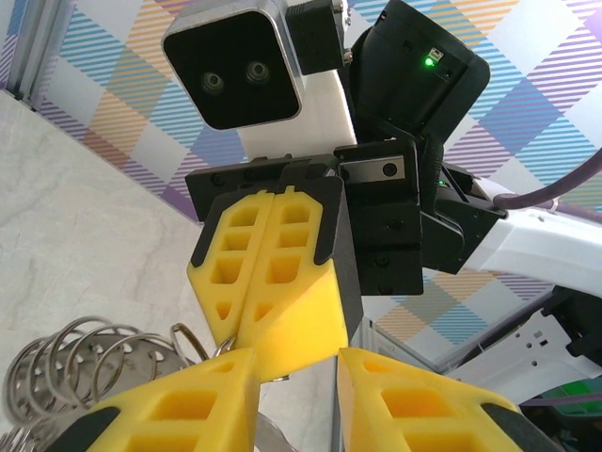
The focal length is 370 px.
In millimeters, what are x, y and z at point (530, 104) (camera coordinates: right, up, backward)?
(366, 190, -569)

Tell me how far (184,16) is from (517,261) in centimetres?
26.8

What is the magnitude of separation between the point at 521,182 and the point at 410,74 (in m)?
0.54

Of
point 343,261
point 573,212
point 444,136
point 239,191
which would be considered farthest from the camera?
point 573,212

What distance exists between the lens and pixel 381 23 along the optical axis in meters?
0.20

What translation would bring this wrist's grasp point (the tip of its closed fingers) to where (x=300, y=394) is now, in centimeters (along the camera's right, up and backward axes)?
(0.7, -21.5, -46.0)

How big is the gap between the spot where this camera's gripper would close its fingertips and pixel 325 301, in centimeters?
2.2

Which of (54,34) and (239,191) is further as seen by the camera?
(54,34)

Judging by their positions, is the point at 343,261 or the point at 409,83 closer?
the point at 343,261

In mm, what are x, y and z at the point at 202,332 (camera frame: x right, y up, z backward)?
(-131, -149, -519)

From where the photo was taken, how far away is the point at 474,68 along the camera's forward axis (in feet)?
0.65

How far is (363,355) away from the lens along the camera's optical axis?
8.3cm

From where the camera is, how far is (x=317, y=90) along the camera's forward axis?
0.484 feet

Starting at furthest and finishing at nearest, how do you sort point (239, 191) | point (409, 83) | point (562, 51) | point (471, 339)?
point (471, 339) → point (562, 51) → point (409, 83) → point (239, 191)

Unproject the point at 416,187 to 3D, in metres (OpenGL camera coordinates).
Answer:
(0.052, 0.017, -0.158)

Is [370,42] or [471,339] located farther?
[471,339]

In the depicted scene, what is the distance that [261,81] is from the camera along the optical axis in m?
0.13

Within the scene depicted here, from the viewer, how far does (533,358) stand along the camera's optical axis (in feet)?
1.29

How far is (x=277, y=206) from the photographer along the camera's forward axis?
13.3 cm

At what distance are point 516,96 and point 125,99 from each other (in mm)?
650

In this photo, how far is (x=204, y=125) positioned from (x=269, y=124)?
1.741ft

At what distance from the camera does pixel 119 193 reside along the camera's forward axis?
602 millimetres

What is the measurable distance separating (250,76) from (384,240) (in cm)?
8.7

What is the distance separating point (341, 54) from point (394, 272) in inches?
3.65

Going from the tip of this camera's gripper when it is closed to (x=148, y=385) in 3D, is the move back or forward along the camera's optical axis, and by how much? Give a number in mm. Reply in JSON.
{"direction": "back", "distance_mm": 21}

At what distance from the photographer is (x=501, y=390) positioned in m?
0.41

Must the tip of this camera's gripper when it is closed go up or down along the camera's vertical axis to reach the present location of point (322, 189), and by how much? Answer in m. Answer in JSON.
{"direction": "up", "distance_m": 0.049}
